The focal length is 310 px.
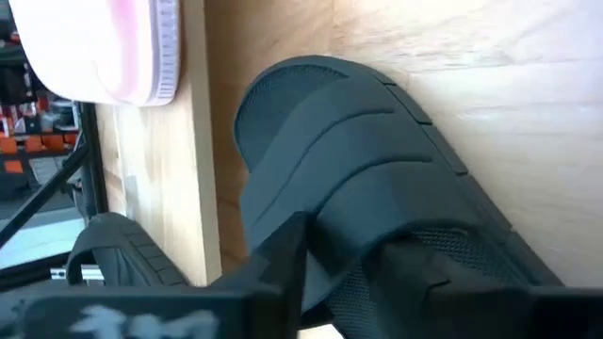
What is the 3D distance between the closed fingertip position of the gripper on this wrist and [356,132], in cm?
3.4

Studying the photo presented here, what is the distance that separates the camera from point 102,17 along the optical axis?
0.161 meters

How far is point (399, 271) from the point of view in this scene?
2.81 inches

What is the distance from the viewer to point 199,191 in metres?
0.204

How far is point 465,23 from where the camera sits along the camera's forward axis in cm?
11.9

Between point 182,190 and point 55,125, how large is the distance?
2.471 metres

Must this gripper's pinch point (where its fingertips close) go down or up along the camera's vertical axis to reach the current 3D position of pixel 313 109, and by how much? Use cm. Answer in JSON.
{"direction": "up", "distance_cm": 4.4}

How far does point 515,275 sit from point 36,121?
2681 mm

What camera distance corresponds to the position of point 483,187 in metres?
0.122

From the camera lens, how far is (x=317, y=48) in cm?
17.3

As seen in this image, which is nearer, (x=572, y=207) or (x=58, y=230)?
(x=572, y=207)

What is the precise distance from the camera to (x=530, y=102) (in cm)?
10.9

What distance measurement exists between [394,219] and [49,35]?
0.753ft

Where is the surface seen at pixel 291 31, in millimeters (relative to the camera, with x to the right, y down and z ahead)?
(-6, -84, 183)

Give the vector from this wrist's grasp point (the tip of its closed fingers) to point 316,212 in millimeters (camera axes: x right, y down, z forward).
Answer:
(-6, -4, 1)

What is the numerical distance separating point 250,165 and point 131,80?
0.275 feet

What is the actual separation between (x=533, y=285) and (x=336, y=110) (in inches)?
3.47

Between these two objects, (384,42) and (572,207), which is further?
(384,42)

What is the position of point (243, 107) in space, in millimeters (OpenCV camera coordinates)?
(-35, -37, 179)

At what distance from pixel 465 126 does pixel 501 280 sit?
0.060 metres

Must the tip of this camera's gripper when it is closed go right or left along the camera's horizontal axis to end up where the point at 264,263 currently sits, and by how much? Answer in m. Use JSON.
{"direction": "left", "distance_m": 0.019}

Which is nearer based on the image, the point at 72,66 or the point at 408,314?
the point at 408,314

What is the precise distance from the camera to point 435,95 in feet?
0.429

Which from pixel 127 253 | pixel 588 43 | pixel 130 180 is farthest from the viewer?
pixel 130 180

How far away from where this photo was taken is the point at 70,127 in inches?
83.70

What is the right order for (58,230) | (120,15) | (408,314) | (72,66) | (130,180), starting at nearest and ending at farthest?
(408,314) → (120,15) → (72,66) → (130,180) → (58,230)

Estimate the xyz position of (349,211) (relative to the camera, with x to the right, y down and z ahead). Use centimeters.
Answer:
(1.5, 1.3, 10.0)
